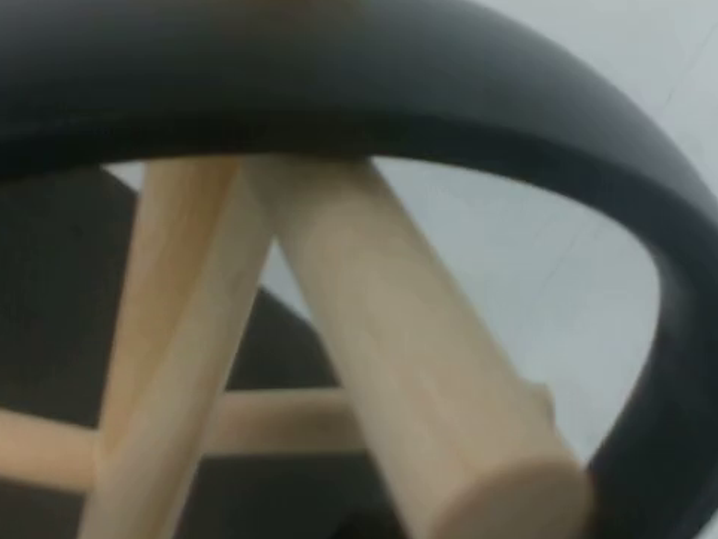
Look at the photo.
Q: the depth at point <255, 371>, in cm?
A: Around 48.7 cm.
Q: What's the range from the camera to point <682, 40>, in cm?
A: Looks like 43.8 cm.
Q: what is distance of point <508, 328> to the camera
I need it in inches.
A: About 19.5 in from the camera.
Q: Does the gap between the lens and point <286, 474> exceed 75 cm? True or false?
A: False.
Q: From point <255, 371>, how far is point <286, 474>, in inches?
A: That's roughly 2.7 in.
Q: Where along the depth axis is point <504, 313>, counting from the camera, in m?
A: Roughly 0.495 m.
